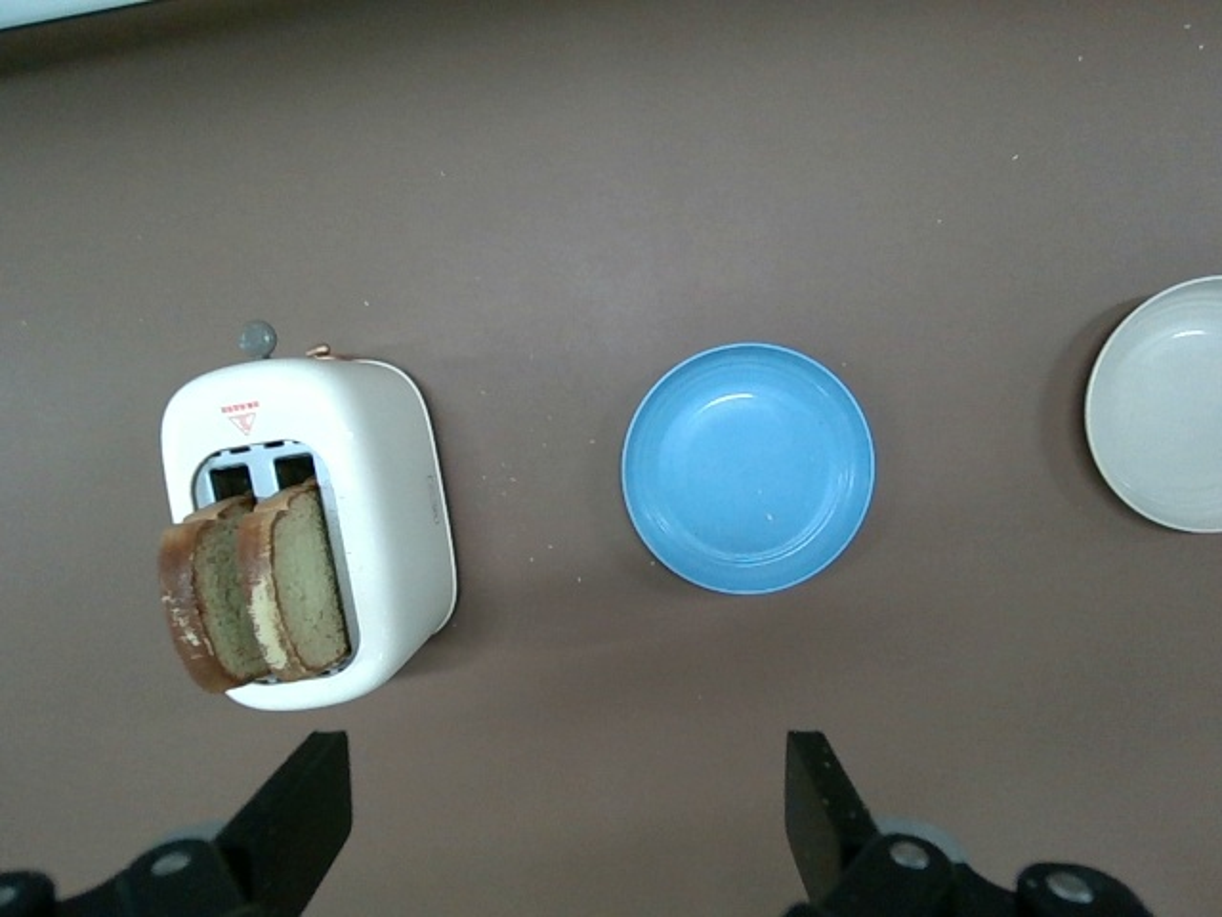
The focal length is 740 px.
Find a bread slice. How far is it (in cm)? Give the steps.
Location: (197, 562)
Edges: (203, 508), (220, 689)
Apparent span = √((220 - 203)² + (689 - 508)²) = 182 px
True span ≈ 10.2 cm
Depth = focal length · true span / apparent span = 740 · 10.2 / 182 = 41.5 cm
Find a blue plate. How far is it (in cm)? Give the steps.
Location: (749, 449)
Edges: (623, 469), (873, 469)
Apparent span = 873 - 623 = 250 px
True span ≈ 19.8 cm
Depth = focal length · true span / apparent span = 740 · 19.8 / 250 = 58.6 cm
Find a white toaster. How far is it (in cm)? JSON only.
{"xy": [260, 425], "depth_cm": 45.0}
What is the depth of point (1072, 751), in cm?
62.3
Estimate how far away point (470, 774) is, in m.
0.642
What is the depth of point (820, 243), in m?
0.588
